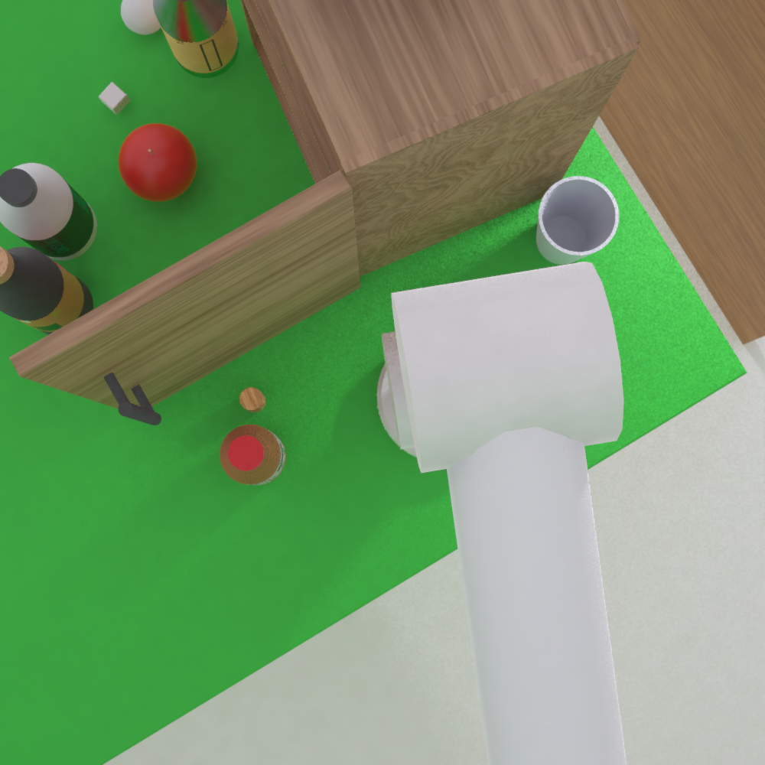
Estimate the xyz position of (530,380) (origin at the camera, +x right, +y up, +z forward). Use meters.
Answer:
(0.071, 0.001, 0.622)

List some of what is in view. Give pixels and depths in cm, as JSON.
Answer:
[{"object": "bottle", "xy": [46, 211], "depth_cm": 110.2}, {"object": "cup", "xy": [575, 219], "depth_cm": 123.0}]

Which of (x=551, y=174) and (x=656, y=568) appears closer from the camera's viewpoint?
(x=551, y=174)

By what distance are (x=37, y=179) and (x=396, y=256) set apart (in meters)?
0.330

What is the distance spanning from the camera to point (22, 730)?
119.2cm

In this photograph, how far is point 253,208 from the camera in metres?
1.235

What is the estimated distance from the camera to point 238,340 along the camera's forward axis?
113.3 cm

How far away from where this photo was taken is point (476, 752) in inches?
75.57

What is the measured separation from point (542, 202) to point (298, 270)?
26.0 centimetres

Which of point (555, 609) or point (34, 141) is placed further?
point (34, 141)

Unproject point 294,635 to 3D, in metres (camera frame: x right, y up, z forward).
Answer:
(-0.082, -0.234, 1.200)

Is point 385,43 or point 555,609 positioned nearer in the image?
point 555,609

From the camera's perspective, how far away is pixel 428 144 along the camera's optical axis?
2.783 ft

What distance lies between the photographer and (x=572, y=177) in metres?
1.132

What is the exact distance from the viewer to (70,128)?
4.072ft

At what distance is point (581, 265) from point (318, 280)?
1.467 ft

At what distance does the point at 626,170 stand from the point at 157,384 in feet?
3.601

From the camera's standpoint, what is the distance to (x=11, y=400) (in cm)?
121.8
